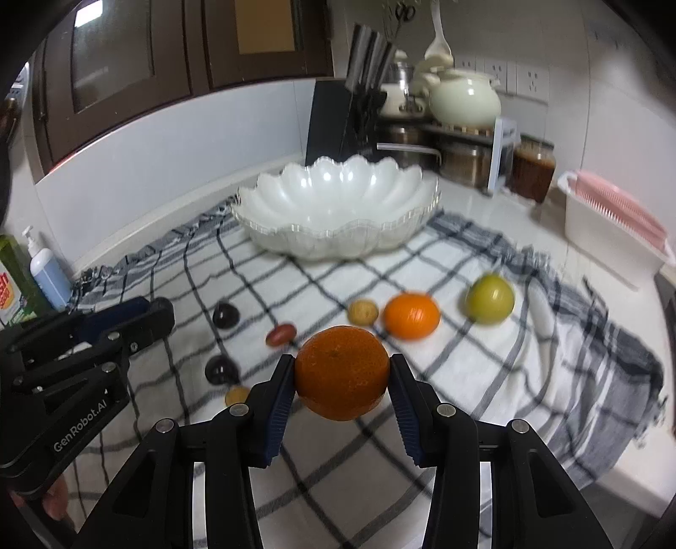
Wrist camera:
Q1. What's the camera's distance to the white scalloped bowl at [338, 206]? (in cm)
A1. 40.7 cm

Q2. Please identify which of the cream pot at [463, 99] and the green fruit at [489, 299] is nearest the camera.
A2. the green fruit

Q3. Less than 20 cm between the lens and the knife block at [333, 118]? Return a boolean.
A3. false

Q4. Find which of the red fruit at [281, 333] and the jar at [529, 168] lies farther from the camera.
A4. the jar

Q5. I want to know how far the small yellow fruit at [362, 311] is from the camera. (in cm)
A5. 22.2 cm

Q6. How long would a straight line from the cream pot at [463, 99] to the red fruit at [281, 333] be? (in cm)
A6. 50.2 cm

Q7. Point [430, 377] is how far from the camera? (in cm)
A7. 18.7 cm

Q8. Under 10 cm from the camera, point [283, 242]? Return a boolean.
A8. false

